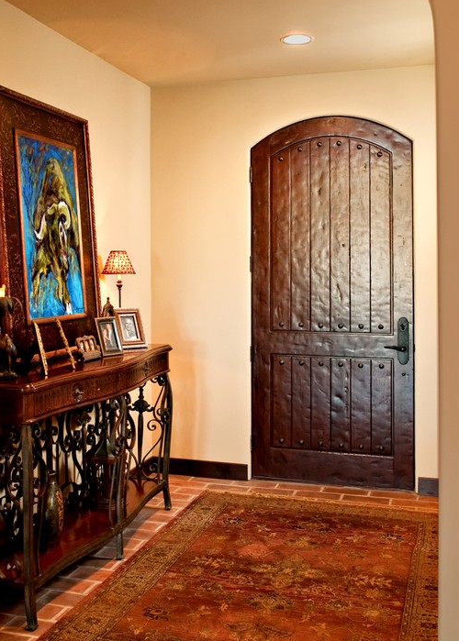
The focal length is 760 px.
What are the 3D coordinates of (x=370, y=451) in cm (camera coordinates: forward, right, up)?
(525, 95, -88)

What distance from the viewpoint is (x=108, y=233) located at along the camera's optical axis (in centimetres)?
493

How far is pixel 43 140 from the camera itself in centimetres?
403

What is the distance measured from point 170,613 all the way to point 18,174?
2186 millimetres

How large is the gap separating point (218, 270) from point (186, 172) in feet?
2.47

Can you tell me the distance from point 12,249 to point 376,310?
255cm

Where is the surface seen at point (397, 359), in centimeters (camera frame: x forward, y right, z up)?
(517, 112, -25)

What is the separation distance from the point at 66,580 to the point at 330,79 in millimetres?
3576

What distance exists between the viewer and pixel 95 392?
145 inches

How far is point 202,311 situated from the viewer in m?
5.53

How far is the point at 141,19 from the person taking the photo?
402 cm

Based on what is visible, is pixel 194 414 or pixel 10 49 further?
pixel 194 414

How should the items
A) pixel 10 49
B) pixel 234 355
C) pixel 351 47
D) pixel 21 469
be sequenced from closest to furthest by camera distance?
pixel 21 469 < pixel 10 49 < pixel 351 47 < pixel 234 355

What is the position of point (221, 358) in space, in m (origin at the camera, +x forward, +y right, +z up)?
(5.50, -0.06, -0.27)

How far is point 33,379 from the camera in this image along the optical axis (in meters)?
3.32

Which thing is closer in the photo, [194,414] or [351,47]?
[351,47]

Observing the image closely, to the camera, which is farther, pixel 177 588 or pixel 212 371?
pixel 212 371

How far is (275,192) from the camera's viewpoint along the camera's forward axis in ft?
17.5

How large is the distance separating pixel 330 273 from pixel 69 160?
1957 millimetres

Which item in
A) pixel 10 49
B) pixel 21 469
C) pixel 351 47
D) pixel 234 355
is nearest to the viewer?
pixel 21 469

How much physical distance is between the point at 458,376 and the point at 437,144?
557 mm

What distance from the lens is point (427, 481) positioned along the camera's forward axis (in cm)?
511

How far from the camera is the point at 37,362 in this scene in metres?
3.72
